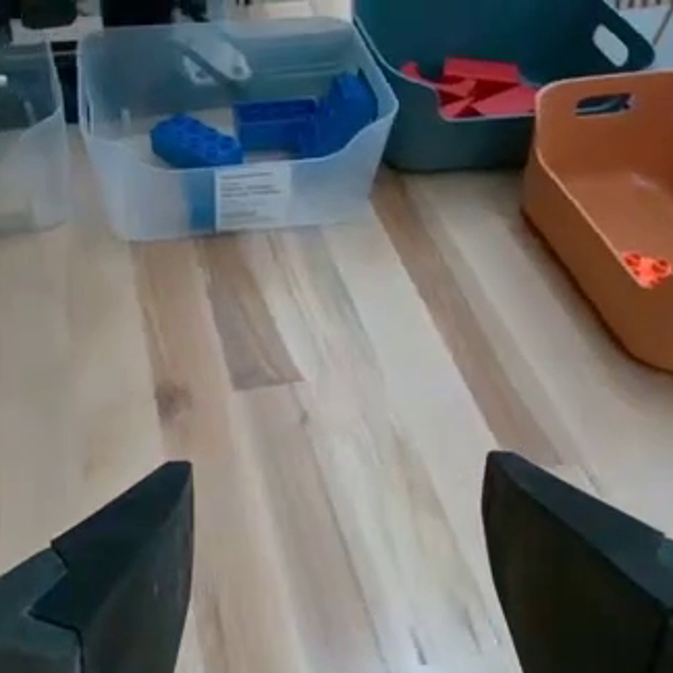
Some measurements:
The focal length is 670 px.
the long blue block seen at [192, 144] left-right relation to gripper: left
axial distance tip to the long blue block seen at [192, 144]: 41.5 centimeters
